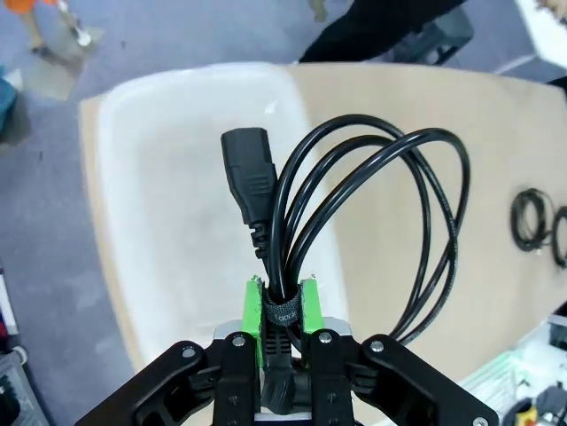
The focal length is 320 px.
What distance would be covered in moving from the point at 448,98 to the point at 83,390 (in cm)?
165.3

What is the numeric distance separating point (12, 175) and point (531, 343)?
2.08 m

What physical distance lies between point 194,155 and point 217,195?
5.9 cm

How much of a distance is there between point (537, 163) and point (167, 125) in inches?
30.03

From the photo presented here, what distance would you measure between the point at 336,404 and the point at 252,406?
0.076 ft

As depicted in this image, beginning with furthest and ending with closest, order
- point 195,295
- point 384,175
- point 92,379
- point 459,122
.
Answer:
point 92,379, point 459,122, point 384,175, point 195,295

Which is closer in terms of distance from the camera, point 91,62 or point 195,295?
point 195,295

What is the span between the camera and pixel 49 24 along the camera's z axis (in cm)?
107.8

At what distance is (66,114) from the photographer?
1.12m

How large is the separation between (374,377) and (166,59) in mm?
1463

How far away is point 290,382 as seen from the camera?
136mm

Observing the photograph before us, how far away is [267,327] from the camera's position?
5.62 inches

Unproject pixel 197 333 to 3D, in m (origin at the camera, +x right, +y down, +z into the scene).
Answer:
(-0.111, 0.149, 0.394)

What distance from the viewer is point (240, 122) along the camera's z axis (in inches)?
15.89

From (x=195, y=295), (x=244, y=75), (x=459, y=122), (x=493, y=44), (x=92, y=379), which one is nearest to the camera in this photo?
(x=244, y=75)

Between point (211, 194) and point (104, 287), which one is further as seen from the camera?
point (104, 287)

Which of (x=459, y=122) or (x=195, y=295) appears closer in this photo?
(x=195, y=295)

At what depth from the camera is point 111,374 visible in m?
1.14

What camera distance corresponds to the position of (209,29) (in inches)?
50.11

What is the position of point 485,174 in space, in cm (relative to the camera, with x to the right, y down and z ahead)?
(38.4, -8.5, 52.2)

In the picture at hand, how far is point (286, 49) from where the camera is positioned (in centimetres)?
135.0

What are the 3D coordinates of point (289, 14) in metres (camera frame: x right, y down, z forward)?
(0.034, -1.002, 1.358)

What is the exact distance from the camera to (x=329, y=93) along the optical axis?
450 millimetres
